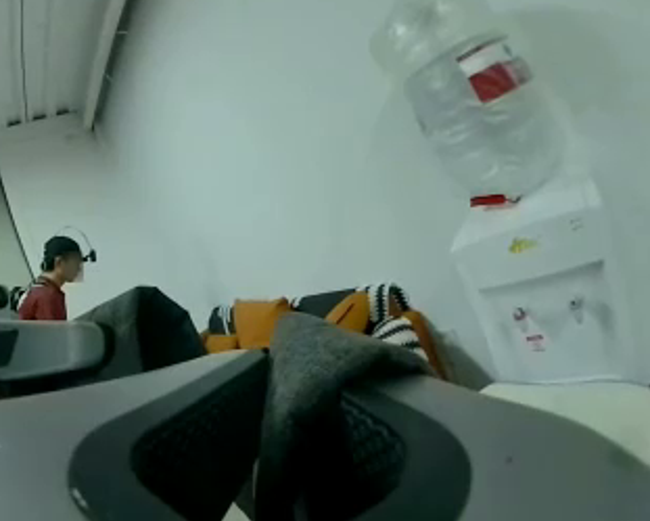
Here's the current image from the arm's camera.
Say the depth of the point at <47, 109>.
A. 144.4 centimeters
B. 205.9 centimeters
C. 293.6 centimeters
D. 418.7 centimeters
B. 205.9 centimeters
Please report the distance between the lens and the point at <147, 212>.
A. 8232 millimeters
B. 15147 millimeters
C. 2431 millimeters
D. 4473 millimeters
C. 2431 millimeters
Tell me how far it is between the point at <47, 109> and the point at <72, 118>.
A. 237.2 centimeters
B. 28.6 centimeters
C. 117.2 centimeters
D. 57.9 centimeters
B. 28.6 centimeters
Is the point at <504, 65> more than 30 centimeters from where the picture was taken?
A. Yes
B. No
A. Yes
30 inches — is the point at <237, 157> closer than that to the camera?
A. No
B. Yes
A. No
